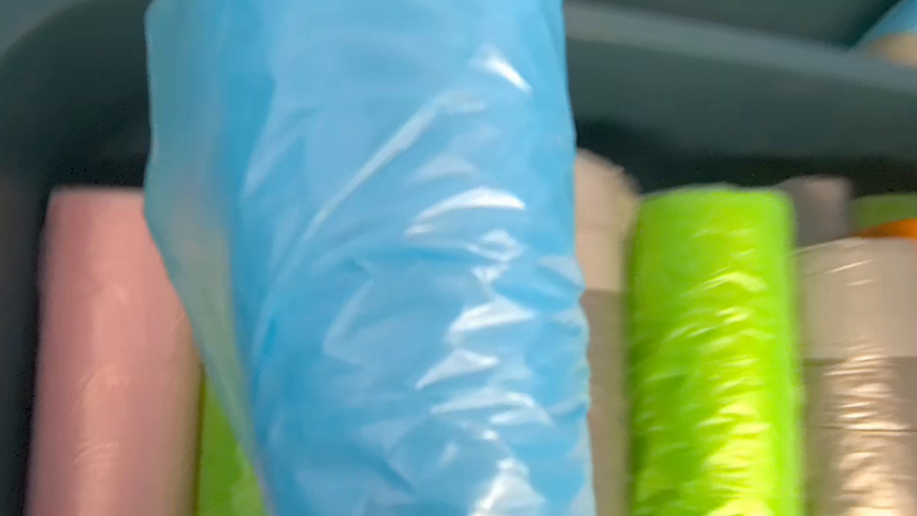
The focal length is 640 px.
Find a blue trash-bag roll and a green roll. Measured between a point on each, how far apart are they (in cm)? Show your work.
Blue trash-bag roll: at (360, 172), depth ≈ 6.2 cm
Green roll: at (716, 350), depth ≈ 14.6 cm
Gap across the image ≈ 7.5 cm
Depth gap = 14.6 − 6.2 = 8.4 cm
Total distance = √(gap across the image² + depth gap²) = √(7.5² + 8.4²) = 11.3 cm
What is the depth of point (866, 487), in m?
0.155
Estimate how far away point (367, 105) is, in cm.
6.4
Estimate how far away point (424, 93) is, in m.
0.065
